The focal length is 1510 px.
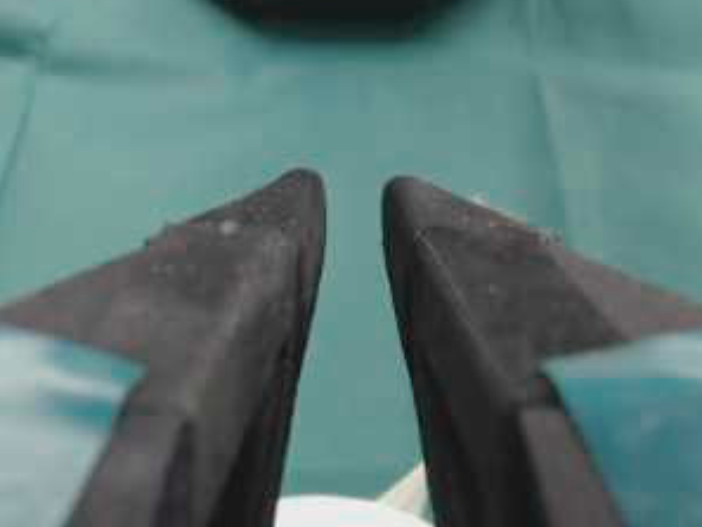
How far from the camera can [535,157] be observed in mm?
673

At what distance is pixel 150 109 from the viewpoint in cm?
70.1

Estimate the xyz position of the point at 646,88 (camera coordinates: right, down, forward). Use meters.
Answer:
(0.141, -0.083, 0.716)

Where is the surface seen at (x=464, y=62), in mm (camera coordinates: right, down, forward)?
(56, -99, 738)

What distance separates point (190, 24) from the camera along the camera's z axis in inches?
29.78

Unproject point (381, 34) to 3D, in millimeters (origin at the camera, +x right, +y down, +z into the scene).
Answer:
(16, -116, 757)

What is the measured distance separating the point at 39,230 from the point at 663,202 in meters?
0.265

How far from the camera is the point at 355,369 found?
0.561 metres

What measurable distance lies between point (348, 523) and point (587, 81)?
364 mm

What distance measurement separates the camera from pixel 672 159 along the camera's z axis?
2.204 feet

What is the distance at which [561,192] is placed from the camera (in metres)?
0.650

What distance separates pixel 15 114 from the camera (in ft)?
2.279

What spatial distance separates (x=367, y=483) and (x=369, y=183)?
0.179 meters

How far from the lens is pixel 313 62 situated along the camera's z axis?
0.736 meters

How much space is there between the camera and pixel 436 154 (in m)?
0.675
